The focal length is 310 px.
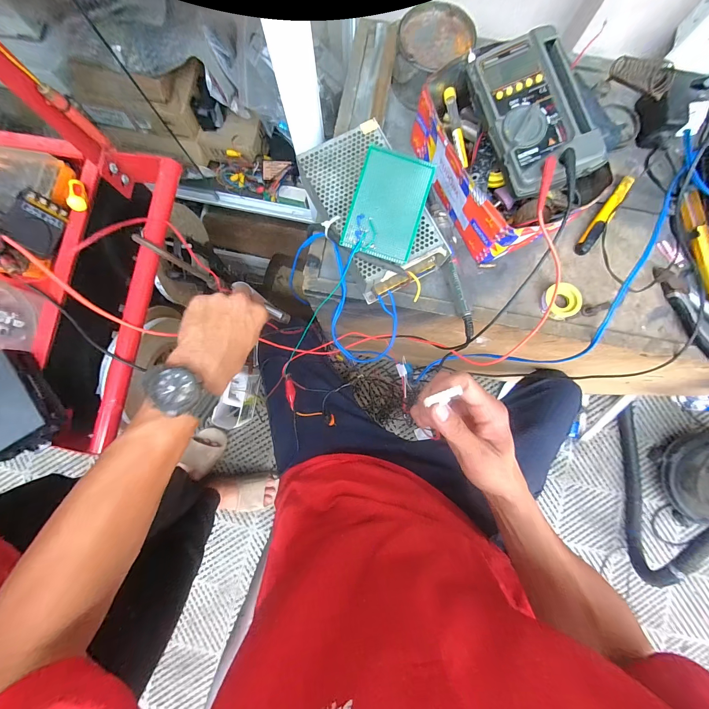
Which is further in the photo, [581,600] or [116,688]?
[581,600]

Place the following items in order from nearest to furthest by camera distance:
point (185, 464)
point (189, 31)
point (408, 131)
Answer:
point (408, 131) → point (189, 31) → point (185, 464)

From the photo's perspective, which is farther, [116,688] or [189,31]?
[189,31]

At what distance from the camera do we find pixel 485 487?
0.296m

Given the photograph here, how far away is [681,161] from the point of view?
42.5 centimetres

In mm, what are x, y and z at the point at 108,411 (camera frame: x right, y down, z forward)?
(-269, 62, 335)

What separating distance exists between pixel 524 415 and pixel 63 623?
69.1 cm

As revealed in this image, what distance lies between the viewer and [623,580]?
1060 millimetres

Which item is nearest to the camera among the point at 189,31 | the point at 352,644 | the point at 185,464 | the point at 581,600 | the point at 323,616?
the point at 352,644

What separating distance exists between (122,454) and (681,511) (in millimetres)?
1565

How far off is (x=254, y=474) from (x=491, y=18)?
123.1 centimetres

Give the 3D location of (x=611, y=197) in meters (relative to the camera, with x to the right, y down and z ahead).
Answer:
(0.357, -0.218, 0.429)

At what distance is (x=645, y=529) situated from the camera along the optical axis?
108.6cm

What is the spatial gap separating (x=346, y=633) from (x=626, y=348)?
475mm

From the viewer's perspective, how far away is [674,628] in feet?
3.486

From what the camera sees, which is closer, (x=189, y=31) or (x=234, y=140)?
(x=189, y=31)

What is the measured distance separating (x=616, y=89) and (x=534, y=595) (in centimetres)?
68.5

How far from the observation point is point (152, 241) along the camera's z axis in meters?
0.359

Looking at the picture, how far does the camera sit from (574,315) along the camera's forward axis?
424 mm

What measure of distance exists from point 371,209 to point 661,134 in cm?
43.3

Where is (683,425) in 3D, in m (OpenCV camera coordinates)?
(1.168, 0.253, 1.093)

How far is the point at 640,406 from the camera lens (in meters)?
1.083

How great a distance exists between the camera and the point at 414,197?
35.1 cm
